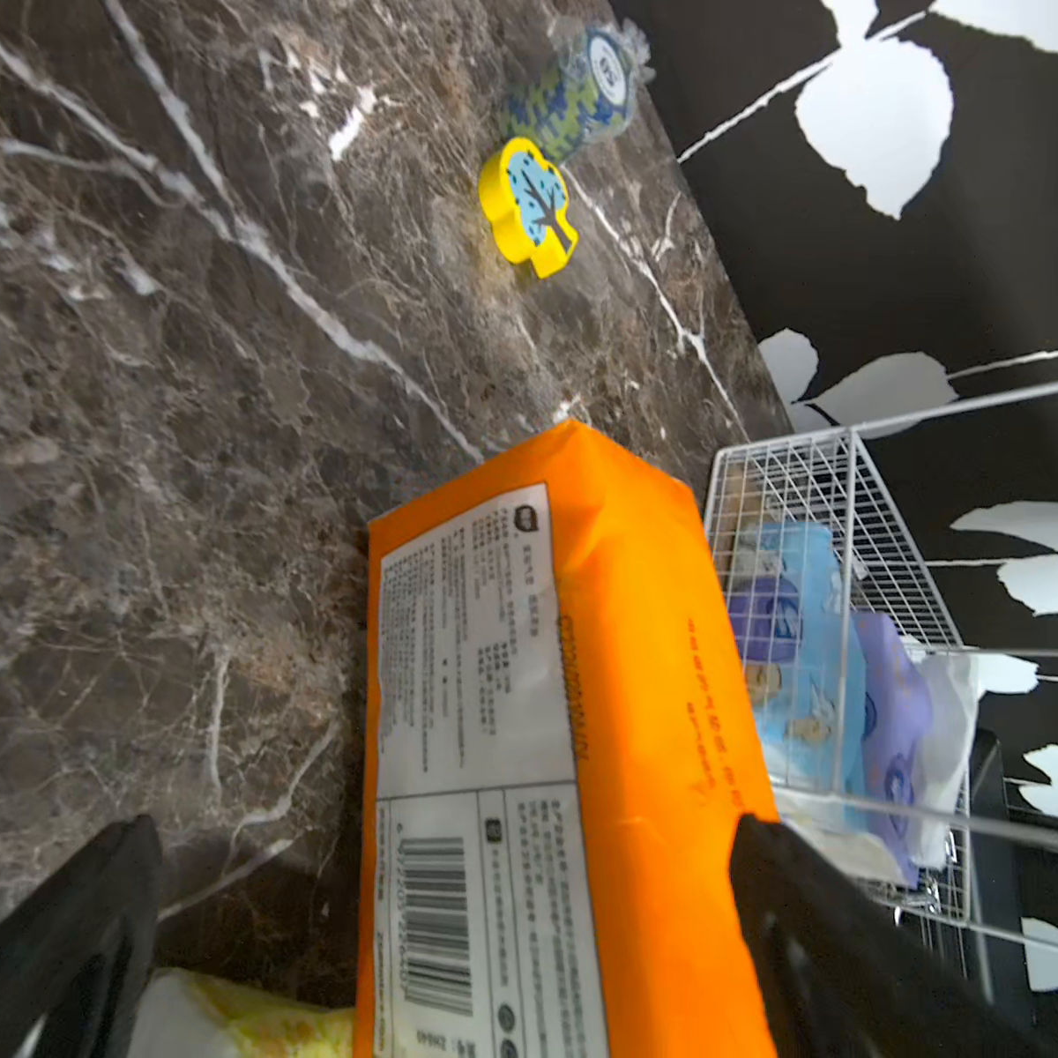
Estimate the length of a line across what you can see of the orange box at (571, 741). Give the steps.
True size ≈ 11.2 cm
Edge pixels: (366, 739), (760, 743)
Apparent size = √((760 − 366)² + (743 − 739)²) = 394 px
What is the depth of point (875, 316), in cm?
45.4
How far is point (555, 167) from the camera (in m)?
0.292
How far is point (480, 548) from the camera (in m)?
0.170
